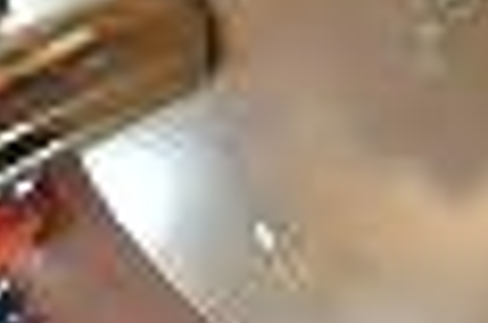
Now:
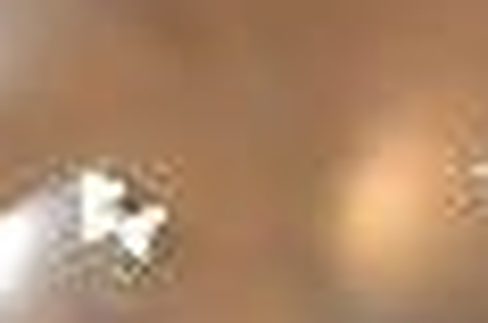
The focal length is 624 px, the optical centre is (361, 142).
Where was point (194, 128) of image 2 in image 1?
out of view
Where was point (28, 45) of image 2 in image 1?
out of view
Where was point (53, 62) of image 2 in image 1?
out of view
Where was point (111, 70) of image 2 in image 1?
out of view
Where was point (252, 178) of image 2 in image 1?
out of view
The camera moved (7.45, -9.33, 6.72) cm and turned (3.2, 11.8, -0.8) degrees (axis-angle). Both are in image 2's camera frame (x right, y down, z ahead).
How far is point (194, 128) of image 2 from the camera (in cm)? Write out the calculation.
Same point in image 1: out of view, so can't triangulate
Depth ≈ 20.5 cm
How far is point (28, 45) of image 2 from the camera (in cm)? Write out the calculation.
Same point in image 1: out of view, so can't triangulate
Depth ≈ 22.9 cm
